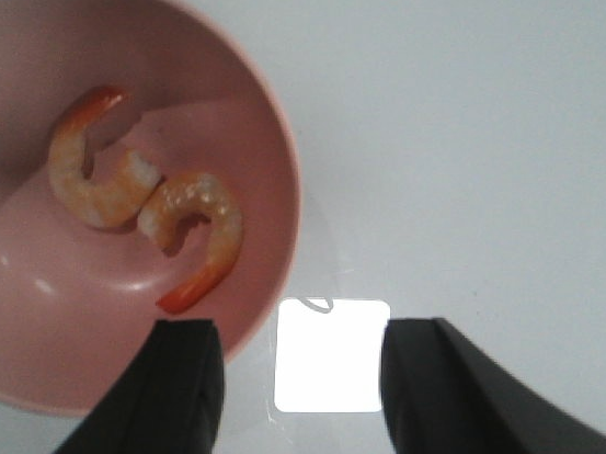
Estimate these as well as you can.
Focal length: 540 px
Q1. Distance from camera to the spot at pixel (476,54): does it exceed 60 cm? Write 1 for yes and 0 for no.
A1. 0

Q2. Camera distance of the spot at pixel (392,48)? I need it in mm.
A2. 242 mm.

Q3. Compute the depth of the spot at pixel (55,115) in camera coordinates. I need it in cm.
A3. 20.9 cm.

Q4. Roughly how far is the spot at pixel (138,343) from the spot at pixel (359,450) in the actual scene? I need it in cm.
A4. 11.5 cm.

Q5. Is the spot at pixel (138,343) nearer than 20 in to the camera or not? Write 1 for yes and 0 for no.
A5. 1

